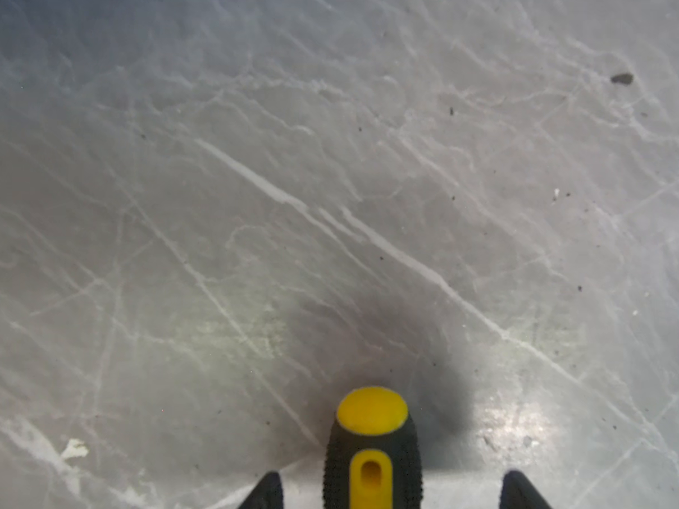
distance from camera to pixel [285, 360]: 0.112 m
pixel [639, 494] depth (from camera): 0.102 m
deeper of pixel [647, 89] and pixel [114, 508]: pixel [114, 508]
